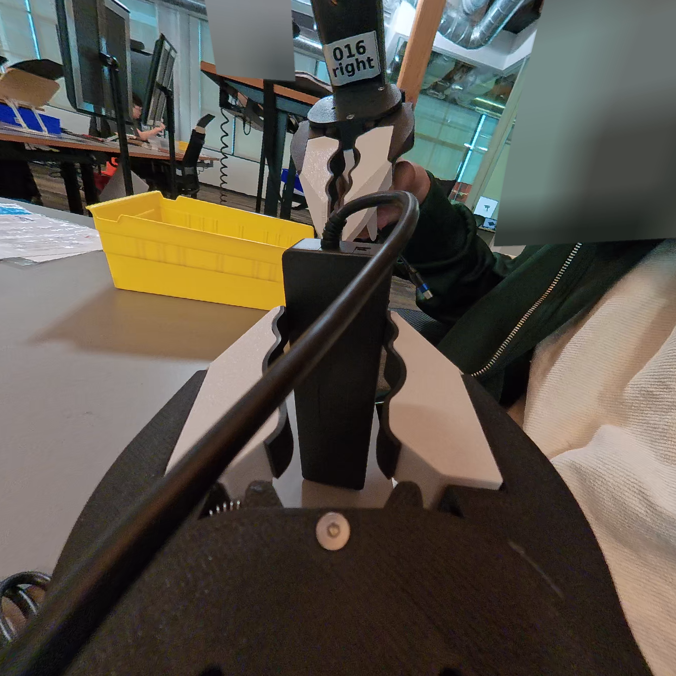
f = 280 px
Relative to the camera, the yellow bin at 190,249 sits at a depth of 36 centimetres.
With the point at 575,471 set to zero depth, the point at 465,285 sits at 14 centimetres.
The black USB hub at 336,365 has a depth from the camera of 14 centimetres.
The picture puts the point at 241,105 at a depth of 157 centimetres.
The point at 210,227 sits 53 centimetres from the camera.
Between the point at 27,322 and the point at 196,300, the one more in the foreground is the point at 27,322.
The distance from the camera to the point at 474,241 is 32 centimetres.
